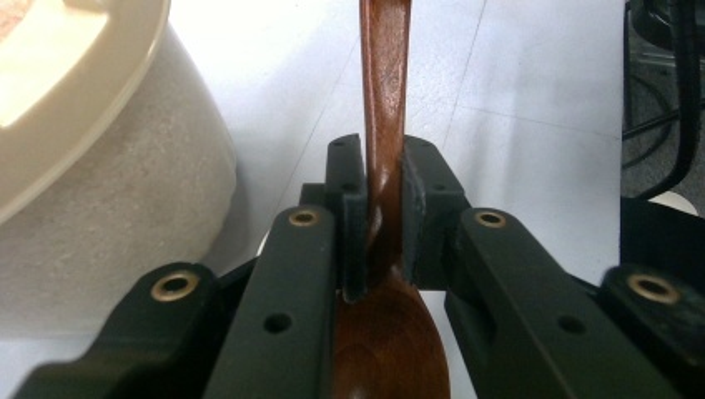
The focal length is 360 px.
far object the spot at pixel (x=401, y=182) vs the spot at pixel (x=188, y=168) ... The spot at pixel (x=188, y=168).
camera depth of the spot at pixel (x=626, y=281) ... 0.065 metres.
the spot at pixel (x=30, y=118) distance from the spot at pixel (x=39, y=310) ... 0.093 metres.
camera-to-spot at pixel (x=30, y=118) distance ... 0.090 metres.
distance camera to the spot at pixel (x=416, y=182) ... 0.088 metres.
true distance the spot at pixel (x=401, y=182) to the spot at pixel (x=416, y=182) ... 0.012 metres.
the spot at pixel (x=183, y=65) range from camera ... 0.166 metres.
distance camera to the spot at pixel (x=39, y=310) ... 0.142 metres.
